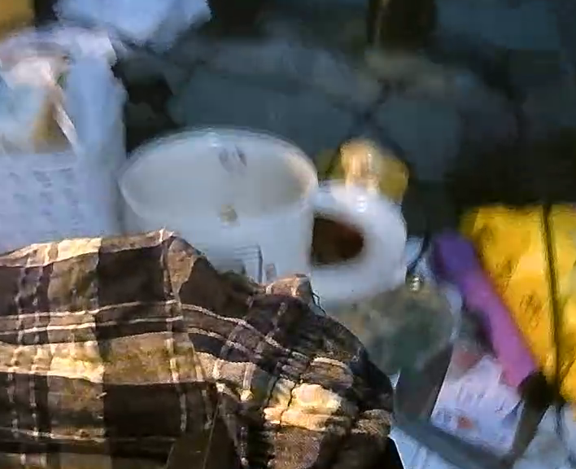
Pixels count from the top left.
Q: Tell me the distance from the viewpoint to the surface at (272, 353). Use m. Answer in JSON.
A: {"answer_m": 0.095}
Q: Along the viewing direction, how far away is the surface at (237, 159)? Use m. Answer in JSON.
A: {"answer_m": 0.255}
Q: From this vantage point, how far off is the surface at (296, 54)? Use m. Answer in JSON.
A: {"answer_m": 0.288}
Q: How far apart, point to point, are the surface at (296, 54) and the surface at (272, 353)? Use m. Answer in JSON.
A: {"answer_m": 0.234}
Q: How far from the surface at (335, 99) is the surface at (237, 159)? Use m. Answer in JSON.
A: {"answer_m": 0.082}
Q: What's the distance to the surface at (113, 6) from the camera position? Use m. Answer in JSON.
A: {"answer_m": 0.241}
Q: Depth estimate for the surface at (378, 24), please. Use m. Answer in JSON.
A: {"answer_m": 0.298}
